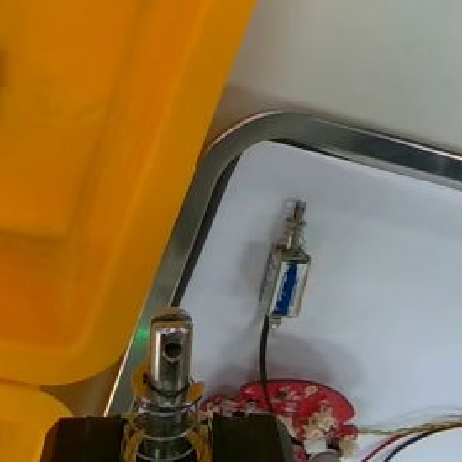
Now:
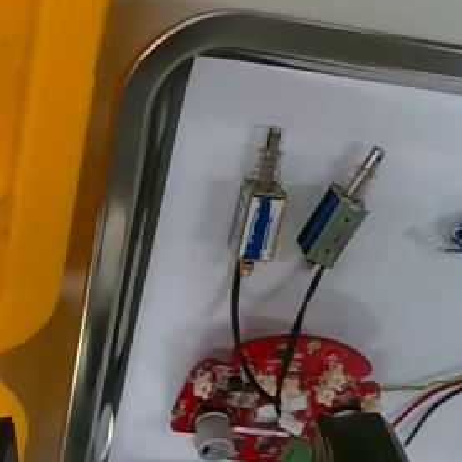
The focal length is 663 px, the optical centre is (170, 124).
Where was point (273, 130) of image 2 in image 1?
[298, 203]
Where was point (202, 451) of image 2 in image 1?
out of view
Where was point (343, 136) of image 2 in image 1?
[357, 214]
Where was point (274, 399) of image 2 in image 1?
hidden
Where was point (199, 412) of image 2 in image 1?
hidden
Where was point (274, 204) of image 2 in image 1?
[300, 267]
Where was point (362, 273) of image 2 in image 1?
[355, 329]
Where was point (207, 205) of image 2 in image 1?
[236, 262]
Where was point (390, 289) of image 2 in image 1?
[376, 345]
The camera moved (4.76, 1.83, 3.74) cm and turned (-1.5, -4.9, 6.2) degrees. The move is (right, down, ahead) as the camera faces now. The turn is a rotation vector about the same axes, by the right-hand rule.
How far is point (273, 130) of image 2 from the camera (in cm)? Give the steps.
In image 1: (298, 203)
Lens distortion: small
Without the rotation = (298, 203) rotated by (1.5, 4.9, -6.2) degrees = (365, 169)
Shift in x = 365 − 273 = 92 px
Pixels from centre = 365 − 170 = 195 px
Depth = (focal length × move right − pixels from centre × move ahead) ÷ shift = (663 × 4.76 − 195 × 3.74) ÷ 92 = (3155.88 − 729.3) ÷ 92 = 2426.58 ÷ 92 = 26.4 cm
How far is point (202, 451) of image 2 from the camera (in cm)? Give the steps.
In image 1: out of view, so can't triangulate
Depth by eye ≈ 28.8 cm
